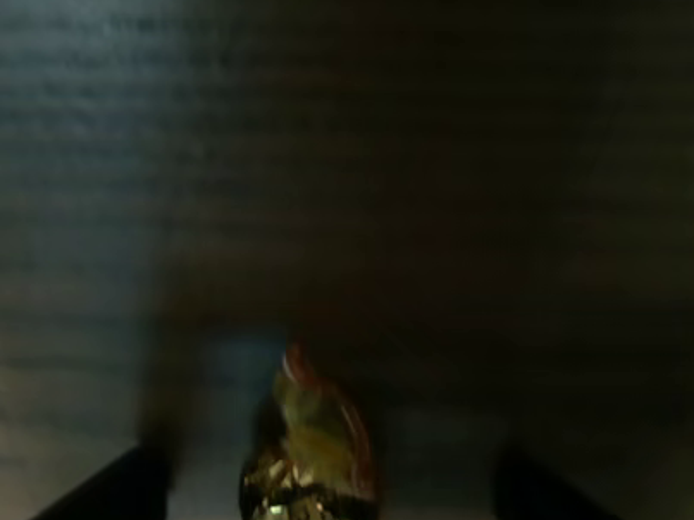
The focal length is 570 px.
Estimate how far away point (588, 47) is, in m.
0.063
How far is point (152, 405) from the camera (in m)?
0.088
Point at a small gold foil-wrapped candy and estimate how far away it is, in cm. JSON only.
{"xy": [309, 500], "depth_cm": 8.0}
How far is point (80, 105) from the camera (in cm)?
6.7
